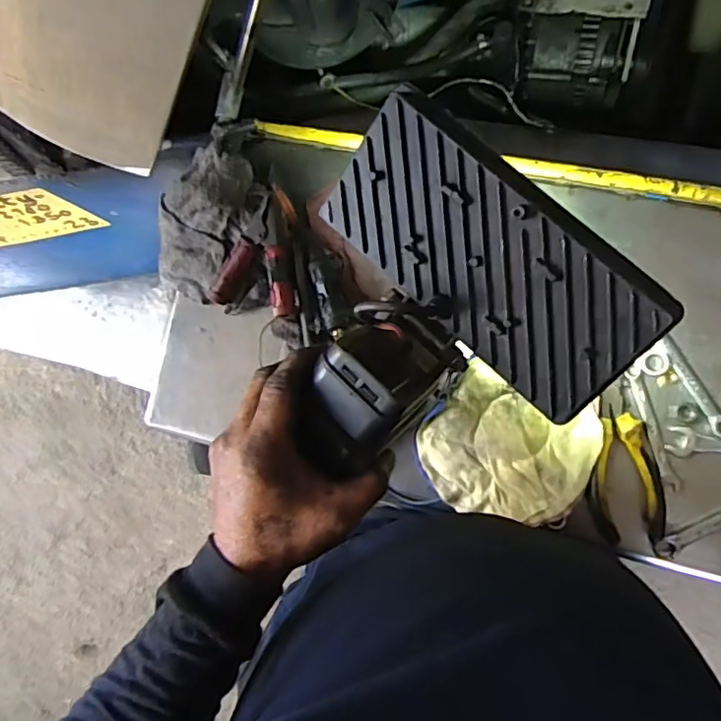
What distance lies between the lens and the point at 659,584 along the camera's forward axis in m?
1.21

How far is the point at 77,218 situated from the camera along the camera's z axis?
2.535 feet

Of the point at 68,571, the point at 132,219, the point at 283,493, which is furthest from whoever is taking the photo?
the point at 68,571

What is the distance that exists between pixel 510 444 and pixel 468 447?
0.04 m

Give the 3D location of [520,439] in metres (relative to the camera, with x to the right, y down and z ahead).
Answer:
(0.141, 0.070, 0.509)

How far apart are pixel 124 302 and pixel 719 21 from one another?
3.418 feet

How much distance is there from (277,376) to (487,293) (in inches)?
5.53

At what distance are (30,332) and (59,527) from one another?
56.4 centimetres

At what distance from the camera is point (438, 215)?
0.35m

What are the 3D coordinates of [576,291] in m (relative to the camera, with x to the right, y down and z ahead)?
(0.124, -0.040, 0.330)

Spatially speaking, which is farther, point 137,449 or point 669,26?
point 137,449

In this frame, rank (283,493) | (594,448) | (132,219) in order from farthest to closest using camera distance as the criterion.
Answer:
(132,219)
(594,448)
(283,493)

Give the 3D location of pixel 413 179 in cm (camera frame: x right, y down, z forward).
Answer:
(3.3, -11.2, 35.6)

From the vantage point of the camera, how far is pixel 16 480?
1.62 metres

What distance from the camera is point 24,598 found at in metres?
1.54

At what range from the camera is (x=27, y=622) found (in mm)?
1541

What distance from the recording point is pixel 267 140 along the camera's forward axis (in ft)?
1.98

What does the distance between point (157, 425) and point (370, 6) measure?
510 mm

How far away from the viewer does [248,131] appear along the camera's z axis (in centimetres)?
60.2

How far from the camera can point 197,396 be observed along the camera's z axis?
0.60m

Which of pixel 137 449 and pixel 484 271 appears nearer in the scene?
pixel 484 271

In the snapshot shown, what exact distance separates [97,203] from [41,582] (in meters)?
1.27

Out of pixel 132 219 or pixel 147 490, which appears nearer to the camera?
pixel 132 219
